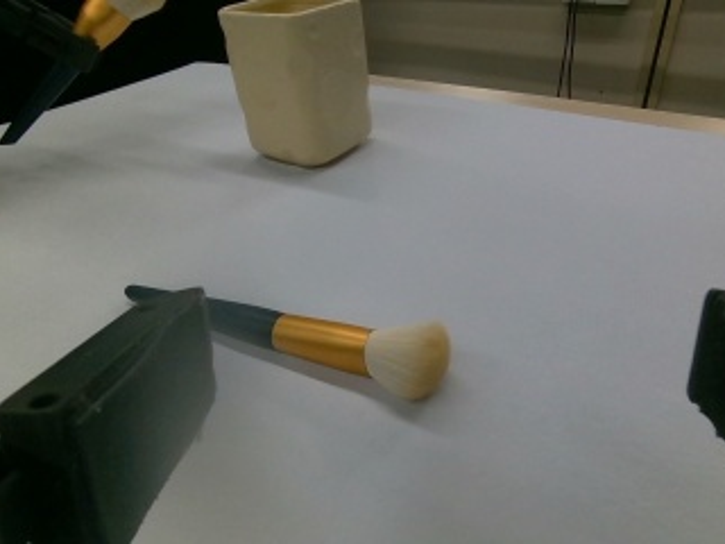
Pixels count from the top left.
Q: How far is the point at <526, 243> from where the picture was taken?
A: approx. 10.7 inches
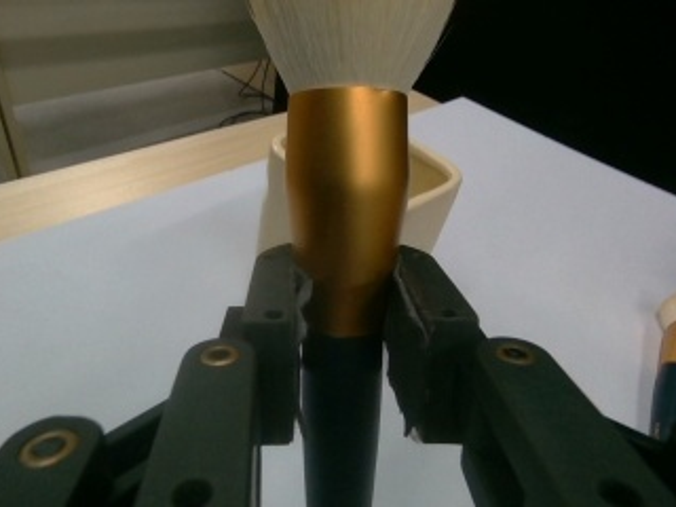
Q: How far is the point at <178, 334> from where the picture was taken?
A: approx. 10.2 inches
